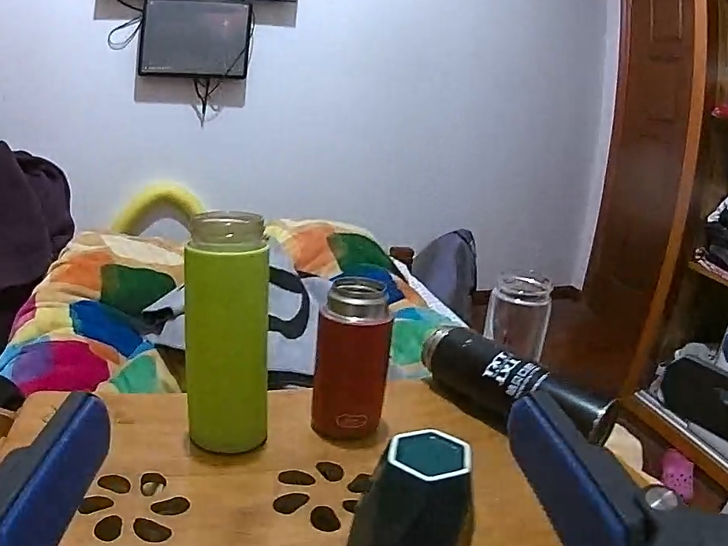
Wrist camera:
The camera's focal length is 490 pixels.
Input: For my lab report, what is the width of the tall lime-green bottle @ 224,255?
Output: 2.3in.
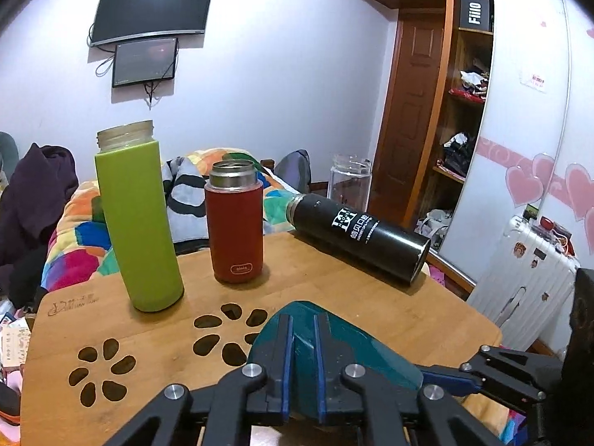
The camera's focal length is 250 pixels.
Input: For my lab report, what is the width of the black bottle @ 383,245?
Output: 2.2in.
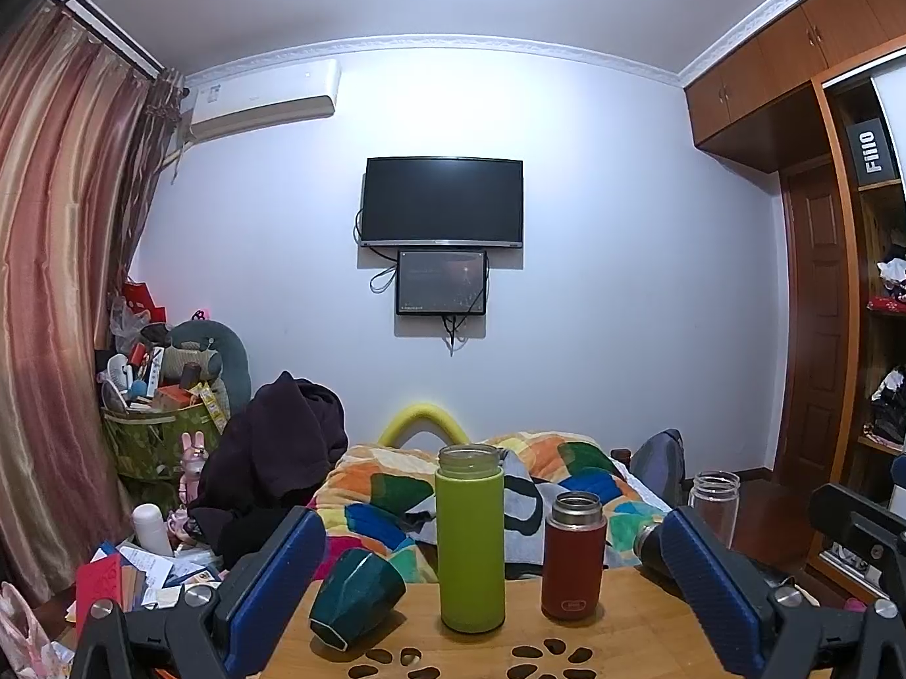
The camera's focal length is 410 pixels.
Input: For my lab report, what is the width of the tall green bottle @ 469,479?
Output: 2.4in.
